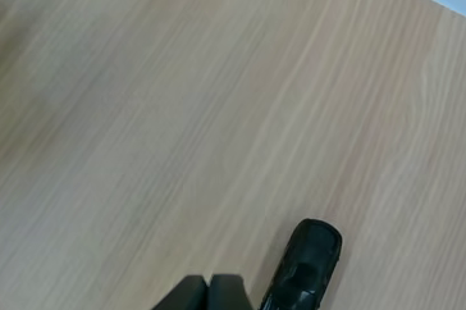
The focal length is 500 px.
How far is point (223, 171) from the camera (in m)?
0.291
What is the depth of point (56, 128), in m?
0.284
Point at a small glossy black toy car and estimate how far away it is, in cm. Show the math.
Position in the image: (292, 301)
Endpoints: (276, 272), (324, 293)
Size in the image = √((324 − 276)² + (293 − 272)²) = 52 px
Real size ≈ 2.7 cm
Depth = focal length × real size ÷ size in the image = 500 × 2.7 ÷ 52 = 26.0 cm
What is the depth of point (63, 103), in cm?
29.0
